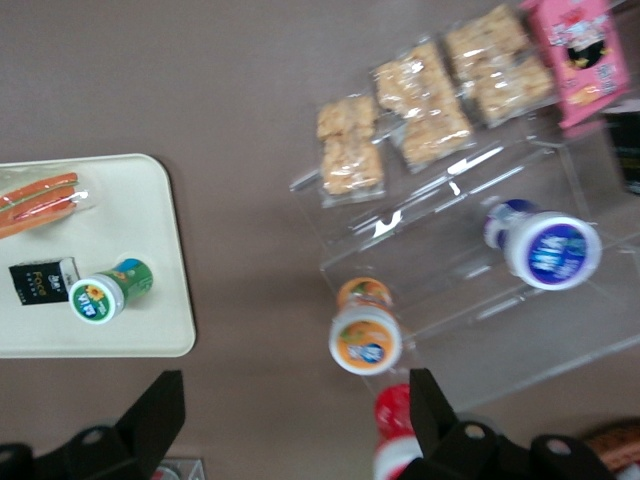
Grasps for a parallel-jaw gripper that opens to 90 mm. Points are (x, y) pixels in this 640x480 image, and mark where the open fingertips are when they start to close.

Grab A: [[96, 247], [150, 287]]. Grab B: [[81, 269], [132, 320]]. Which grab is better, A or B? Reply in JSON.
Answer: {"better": "B", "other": "slips"}

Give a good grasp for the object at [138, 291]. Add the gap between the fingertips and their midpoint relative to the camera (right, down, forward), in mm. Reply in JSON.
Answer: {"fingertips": [[90, 264], [128, 317]], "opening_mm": 74, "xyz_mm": [-247, 59, 441]}

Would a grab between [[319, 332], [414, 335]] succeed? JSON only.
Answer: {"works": true}

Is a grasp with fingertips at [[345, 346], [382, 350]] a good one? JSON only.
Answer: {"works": false, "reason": "too_narrow"}

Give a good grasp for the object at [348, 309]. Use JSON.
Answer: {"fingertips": [[321, 327], [412, 329]]}

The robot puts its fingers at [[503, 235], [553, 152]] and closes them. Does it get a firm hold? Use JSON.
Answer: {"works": false, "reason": "finger_hits_object"}

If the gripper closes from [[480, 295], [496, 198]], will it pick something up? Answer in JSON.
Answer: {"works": false, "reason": "slips"}

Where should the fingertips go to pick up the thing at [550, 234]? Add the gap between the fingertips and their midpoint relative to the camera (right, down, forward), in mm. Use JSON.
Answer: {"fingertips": [[508, 282], [572, 201]], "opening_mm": 77, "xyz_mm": [166, 2, 295]}

